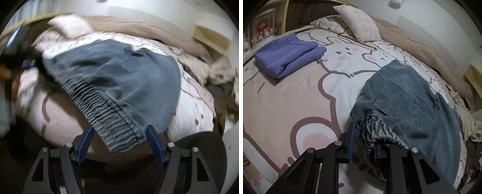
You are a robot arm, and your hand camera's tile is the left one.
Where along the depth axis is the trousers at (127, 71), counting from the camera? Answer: 241 mm
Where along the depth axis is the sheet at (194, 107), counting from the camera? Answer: 234 mm
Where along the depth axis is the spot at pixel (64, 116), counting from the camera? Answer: 152 mm
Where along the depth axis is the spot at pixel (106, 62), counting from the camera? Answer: 256 mm
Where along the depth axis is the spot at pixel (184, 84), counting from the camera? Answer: 336 mm
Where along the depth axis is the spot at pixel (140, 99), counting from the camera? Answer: 188 mm
